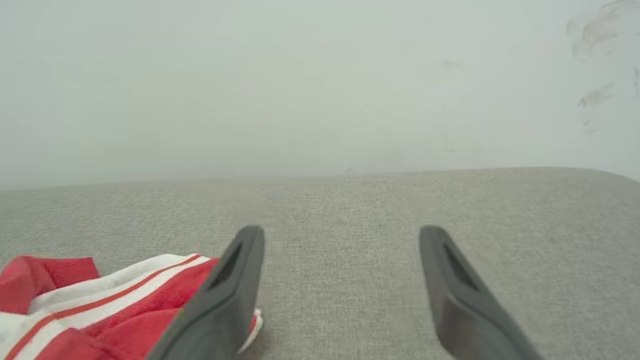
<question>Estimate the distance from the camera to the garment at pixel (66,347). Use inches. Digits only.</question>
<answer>5.8</answer>
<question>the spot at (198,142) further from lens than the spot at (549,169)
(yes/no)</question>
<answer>Yes</answer>
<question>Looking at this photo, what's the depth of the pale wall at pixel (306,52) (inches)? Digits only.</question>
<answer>21.3</answer>
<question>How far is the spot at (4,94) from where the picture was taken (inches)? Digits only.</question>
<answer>23.4</answer>
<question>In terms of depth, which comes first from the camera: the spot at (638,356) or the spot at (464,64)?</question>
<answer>spot at (638,356)</answer>
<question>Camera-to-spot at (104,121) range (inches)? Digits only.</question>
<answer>23.8</answer>
